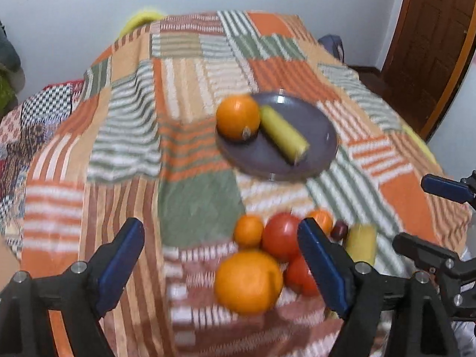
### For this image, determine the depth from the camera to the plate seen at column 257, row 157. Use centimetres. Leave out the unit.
32.9

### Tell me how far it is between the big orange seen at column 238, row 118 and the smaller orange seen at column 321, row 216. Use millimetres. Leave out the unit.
169

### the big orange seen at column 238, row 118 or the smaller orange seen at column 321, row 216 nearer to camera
smaller orange

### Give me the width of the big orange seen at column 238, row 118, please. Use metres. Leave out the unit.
0.063

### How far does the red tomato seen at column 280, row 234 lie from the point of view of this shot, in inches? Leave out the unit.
8.0

